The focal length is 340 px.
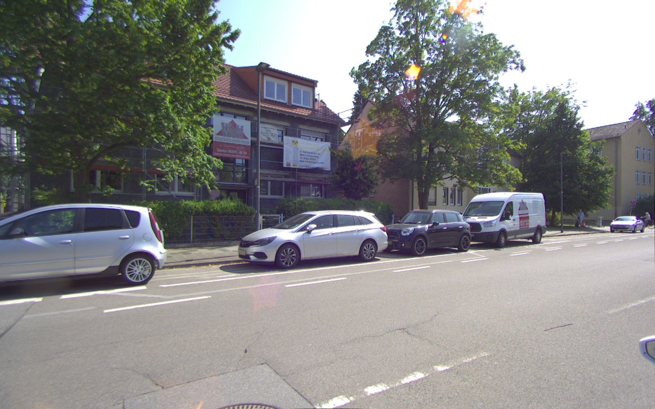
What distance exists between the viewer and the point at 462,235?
42.5ft

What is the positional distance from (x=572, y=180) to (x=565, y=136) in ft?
15.1

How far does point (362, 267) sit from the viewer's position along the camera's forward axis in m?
8.42

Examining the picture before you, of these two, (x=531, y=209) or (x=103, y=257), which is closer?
(x=103, y=257)

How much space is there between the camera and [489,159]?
76.3 ft

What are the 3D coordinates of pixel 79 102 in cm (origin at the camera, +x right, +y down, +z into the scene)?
(-636, -255, 852)

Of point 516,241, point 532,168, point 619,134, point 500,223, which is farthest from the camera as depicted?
point 619,134

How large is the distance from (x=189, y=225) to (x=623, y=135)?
211 feet

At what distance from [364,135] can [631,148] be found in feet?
175

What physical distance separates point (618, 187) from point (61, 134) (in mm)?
65609

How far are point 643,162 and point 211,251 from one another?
230 feet

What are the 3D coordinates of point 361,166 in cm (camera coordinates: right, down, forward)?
(167, -205, 1784)

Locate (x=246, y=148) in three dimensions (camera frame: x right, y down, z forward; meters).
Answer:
(-4.52, -3.04, 18.16)

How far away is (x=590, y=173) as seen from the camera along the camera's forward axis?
1275 inches

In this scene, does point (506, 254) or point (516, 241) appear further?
point (516, 241)

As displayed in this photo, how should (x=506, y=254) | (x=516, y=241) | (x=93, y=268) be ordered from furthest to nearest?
(x=516, y=241), (x=506, y=254), (x=93, y=268)

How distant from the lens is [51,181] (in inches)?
551

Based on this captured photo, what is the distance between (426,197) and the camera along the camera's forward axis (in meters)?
29.0

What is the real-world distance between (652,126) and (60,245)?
79967 mm

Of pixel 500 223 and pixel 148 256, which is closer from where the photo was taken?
pixel 148 256

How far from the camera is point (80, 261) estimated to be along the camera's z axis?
6047 millimetres

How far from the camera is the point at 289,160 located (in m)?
19.7

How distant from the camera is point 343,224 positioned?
380 inches
